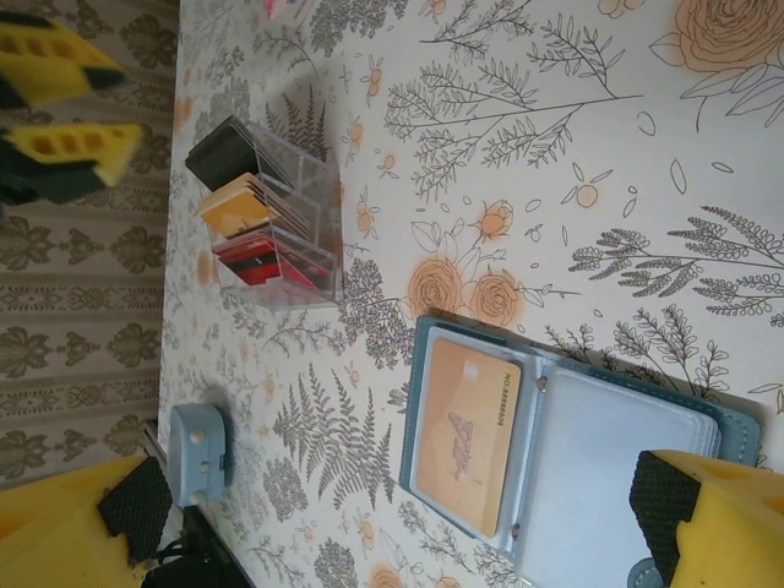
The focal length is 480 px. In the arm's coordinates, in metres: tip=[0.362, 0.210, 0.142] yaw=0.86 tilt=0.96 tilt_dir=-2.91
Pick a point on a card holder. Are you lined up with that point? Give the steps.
Card holder: at (613, 453)
Spot straight below the gripper: (648, 403)
Error right in the picture ≈ -0.014 m
Error up in the picture ≈ -0.021 m
Picture right, in the arm's axes = (cos(yaw), sin(yaw)) = (cos(0.86), sin(0.86)) = (0.652, 0.758)
Picture up, in the arm's axes = (-sin(yaw), cos(yaw)) = (-0.758, 0.652)
Move = error right × picture right + error up × picture up = -0.014 × (0.652, 0.758) + (-0.021) × (-0.758, 0.652) = (0.007, -0.024) m
Target = tip + move = (0.362, 0.210) + (0.007, -0.024) = (0.369, 0.186) m
Length of the move = √(0.007² + (-0.024)²) = 0.025 m
Lined up (within 0.02 m)? 0.025 ≥ 0.02, so no
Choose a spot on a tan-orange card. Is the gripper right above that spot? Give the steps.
Tan-orange card: at (463, 429)
Spot straight below the gripper: (648, 403)
Error right in the picture ≈ -0.089 m
Error up in the picture ≈ -0.022 m
Picture right, in the arm's axes = (cos(yaw), sin(yaw)) = (cos(0.86), sin(0.86)) = (0.652, 0.758)
Picture up, in the arm's axes = (-sin(yaw), cos(yaw)) = (-0.758, 0.652)
Move = error right × picture right + error up × picture up = -0.089 × (0.652, 0.758) + (-0.022) × (-0.758, 0.652) = (-0.041, -0.082) m
Target = tip + move = (0.362, 0.210) + (-0.041, -0.082) = (0.321, 0.128) m
Length of the move = √((-0.041)² + (-0.082)²) = 0.092 m
Lined up (within 0.02 m)? 0.092 ≥ 0.02, so no
